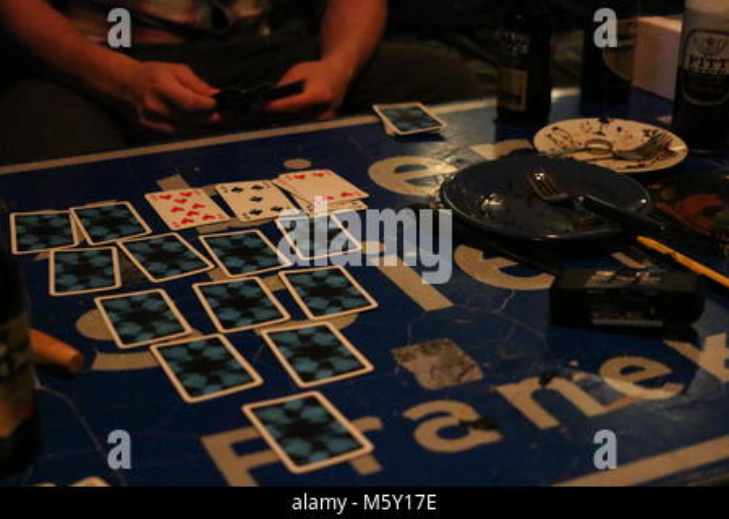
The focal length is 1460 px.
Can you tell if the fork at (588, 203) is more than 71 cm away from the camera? Yes
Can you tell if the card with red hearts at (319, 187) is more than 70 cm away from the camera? Yes
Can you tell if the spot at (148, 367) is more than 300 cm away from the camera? No
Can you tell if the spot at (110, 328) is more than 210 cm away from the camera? No
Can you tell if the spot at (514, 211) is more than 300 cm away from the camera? No
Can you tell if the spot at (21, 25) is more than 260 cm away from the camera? No
